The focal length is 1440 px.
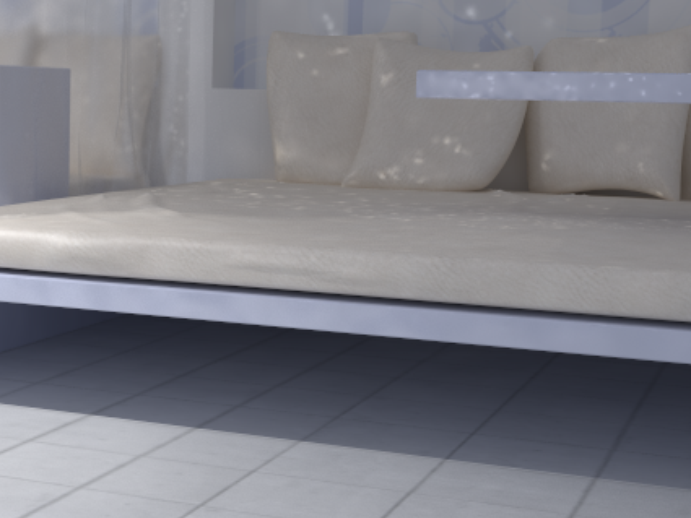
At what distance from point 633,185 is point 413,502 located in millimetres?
2060

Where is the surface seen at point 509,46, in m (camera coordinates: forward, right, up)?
(4.82, 0.53, 0.70)

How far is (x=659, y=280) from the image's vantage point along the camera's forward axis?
2570mm

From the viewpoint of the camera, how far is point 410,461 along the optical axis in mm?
2770

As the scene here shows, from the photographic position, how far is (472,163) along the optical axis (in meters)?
4.39

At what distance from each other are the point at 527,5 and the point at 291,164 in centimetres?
92

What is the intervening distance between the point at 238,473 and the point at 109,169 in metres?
1.99

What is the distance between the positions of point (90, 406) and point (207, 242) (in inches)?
21.1

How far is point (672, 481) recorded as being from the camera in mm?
2728

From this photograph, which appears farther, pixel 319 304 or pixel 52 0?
pixel 52 0

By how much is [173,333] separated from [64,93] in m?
0.75

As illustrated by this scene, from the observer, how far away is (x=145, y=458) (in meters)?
2.69

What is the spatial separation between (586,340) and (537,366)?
4.05 feet

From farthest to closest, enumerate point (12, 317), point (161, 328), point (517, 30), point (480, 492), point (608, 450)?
point (517, 30) > point (161, 328) > point (12, 317) > point (608, 450) > point (480, 492)

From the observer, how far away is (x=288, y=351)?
3.88 metres

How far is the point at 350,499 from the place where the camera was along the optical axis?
249 cm

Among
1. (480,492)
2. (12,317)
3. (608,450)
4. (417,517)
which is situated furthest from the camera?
(12,317)

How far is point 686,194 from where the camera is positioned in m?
4.40

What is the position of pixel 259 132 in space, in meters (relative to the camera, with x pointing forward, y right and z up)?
(4.90, -0.29, 0.43)

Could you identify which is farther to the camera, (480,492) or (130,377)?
(130,377)

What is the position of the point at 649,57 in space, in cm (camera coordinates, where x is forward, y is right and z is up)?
(439, 88, 59)

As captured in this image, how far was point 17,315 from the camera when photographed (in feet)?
12.4

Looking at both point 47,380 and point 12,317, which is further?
point 12,317
